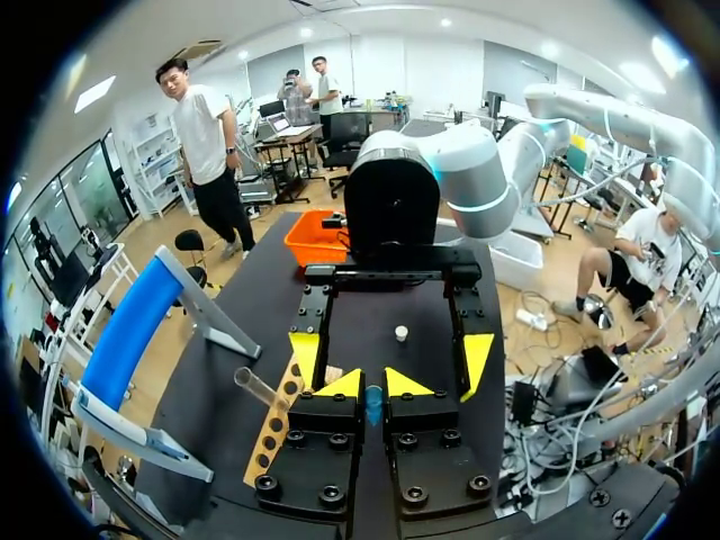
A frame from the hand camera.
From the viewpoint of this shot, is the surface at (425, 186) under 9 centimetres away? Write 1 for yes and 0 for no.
0
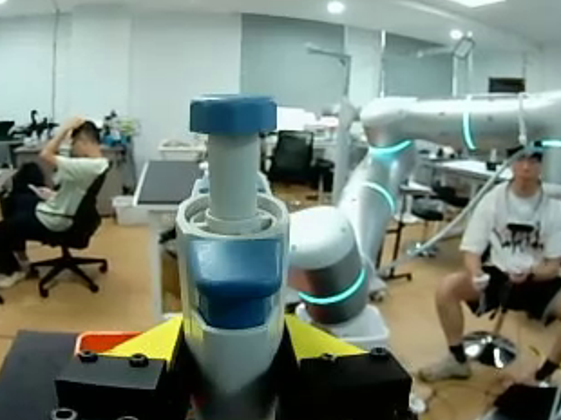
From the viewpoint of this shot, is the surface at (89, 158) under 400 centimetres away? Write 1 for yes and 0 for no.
1
